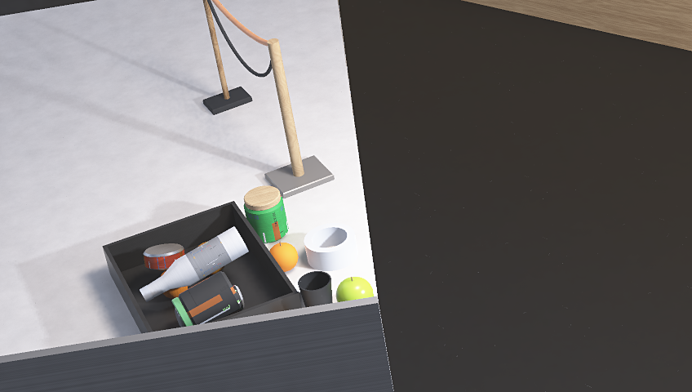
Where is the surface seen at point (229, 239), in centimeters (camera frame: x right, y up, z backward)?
(-23.6, -8.9, -336.7)

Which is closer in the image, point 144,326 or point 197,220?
point 144,326

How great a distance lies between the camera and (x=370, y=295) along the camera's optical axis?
3.28 m

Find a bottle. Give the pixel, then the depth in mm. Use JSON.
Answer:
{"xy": [198, 263], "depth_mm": 3356}

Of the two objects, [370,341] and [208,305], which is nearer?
[370,341]

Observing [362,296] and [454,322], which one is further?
[454,322]

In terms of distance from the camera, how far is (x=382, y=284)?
196.94 inches

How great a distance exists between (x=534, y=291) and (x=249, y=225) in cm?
157.2

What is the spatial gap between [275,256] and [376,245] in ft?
5.79

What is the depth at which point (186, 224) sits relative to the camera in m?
3.56

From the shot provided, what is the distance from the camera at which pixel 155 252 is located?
3.43m

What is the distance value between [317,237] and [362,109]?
246.3cm

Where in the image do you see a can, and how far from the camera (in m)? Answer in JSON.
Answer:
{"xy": [162, 256], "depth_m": 3.410}

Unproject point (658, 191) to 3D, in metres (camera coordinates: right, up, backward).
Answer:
(0.980, 0.014, -5.199)

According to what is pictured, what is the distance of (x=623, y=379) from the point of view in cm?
446.9

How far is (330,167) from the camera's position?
149.27 inches

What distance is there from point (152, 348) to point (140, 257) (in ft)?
2.42

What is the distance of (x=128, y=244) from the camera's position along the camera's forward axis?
3.53 metres

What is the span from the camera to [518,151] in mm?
5521
